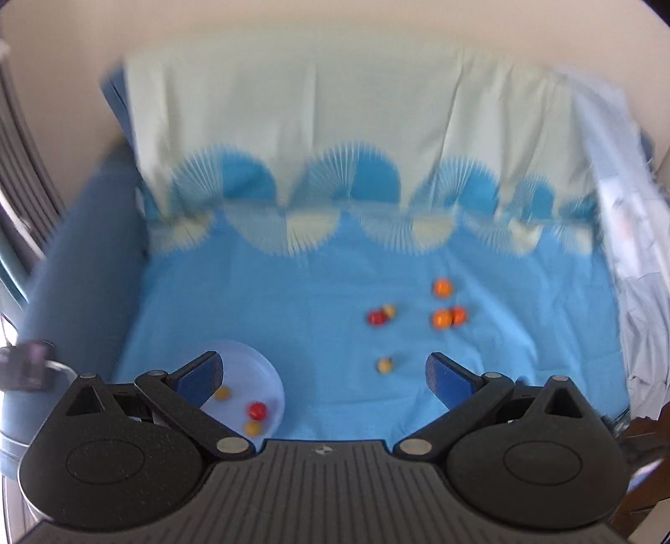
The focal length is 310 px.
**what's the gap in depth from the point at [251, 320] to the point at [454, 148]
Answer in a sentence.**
The point at [454, 148] sits deeper in the scene than the point at [251, 320], by 9.8 centimeters.

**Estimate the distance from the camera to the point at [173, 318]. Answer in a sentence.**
The distance from the camera to the point at [173, 318] comes out to 51.9 centimeters.

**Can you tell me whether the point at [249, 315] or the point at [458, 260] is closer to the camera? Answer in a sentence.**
Measured from the camera, the closer of the point at [249, 315] and the point at [458, 260] is the point at [249, 315].

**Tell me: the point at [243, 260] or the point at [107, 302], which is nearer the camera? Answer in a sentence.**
Weighing the point at [243, 260] against the point at [107, 302] for camera distance, the nearer is the point at [107, 302].

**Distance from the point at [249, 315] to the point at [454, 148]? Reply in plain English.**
Straight-line distance, the point at [454, 148] to the point at [249, 315]: 57.8 centimeters.

